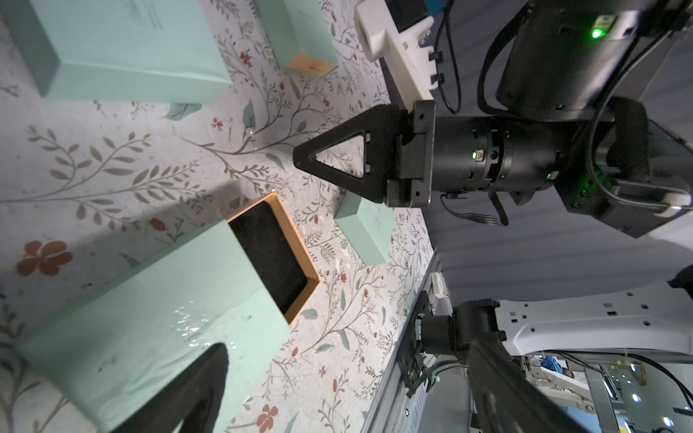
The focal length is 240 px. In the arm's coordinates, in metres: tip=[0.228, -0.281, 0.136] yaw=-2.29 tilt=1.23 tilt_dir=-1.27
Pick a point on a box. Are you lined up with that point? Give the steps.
Box: pixel (107, 50)
Where the gripper would land if lowered vertically: (191, 351)
Gap right in the picture ≈ -0.096 m
Gap up in the picture ≈ 0.128 m
Picture right, in the arm's axes = (cos(yaw), sin(yaw)) = (cos(-2.29), sin(-2.29)) = (-0.659, -0.752)
Picture up, in the arm's axes = (-sin(yaw), cos(yaw)) = (0.752, -0.659)
Move = gap right × picture right + gap up × picture up = -0.096 × (-0.659, -0.752) + 0.128 × (0.752, -0.659) = (0.160, -0.012) m
Target = tip + move = (0.228, -0.281) + (0.160, -0.012) = (0.388, -0.293) m
Distance to move = √(0.160² + (-0.012)²) = 0.160 m
Lined up (within 0.02 m)? 0.160 ≥ 0.02, so no
